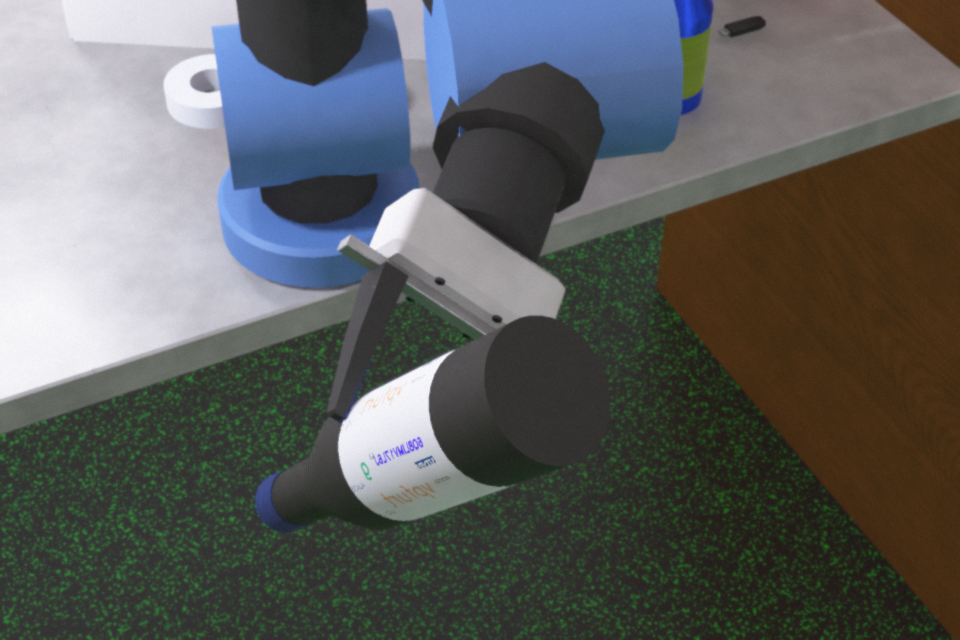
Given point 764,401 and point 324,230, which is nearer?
point 324,230

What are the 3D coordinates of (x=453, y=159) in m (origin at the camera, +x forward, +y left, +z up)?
(0.730, 0.013, 0.078)

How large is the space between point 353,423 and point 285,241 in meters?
0.365

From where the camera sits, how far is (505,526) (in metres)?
2.040

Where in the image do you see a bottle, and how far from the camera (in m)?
(451,431), 0.580 m

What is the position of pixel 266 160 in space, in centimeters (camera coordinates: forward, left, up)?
(94.3, 13.4, 10.0)

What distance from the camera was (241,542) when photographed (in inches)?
79.45

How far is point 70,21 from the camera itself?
1205 mm

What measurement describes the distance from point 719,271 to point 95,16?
1191 millimetres

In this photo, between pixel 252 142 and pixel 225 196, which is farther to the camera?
pixel 225 196

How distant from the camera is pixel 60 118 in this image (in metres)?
1.142

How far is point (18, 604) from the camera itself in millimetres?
1944

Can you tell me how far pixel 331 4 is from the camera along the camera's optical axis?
0.900 m

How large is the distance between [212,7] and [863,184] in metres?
0.904

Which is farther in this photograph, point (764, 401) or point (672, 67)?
point (764, 401)

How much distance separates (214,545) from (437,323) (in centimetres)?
51.9

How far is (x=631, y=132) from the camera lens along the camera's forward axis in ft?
2.515

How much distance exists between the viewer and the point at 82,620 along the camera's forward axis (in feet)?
6.322
